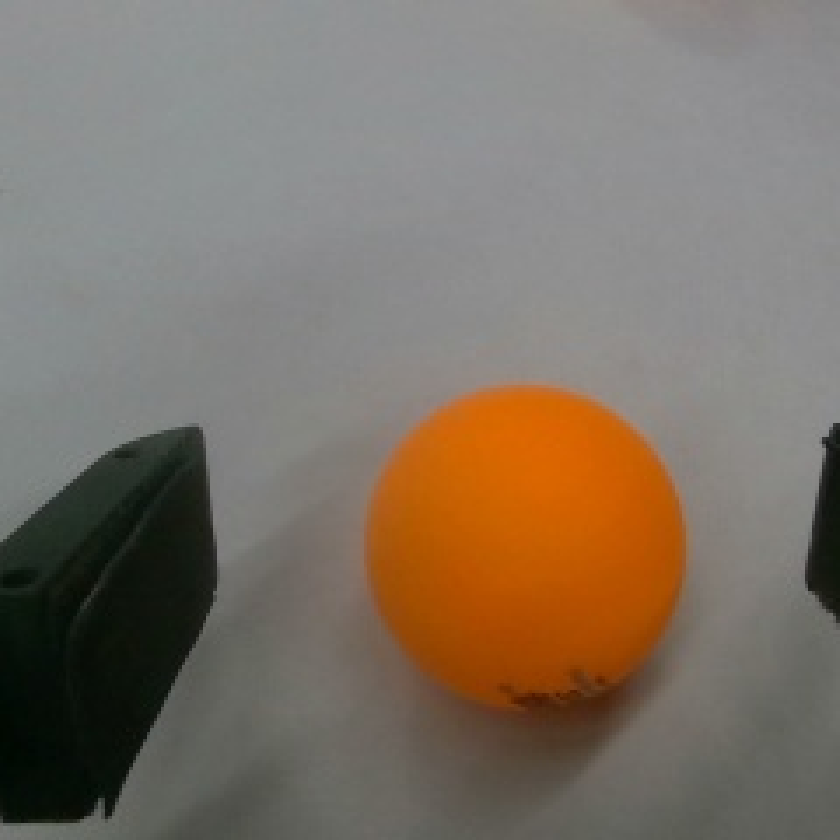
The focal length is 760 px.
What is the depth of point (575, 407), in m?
0.091
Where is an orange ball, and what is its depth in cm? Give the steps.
Location: (523, 516)
Edges: (526, 386), (526, 708)
Size in pixels = 708 - 386 = 322 px
Physical size ~ 3.7 cm
Distance from the camera = focal length * physical size / size in pixels = 760 * 3.7 / 322 = 8.7 cm
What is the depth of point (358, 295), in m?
0.145
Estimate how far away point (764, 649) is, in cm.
11.4
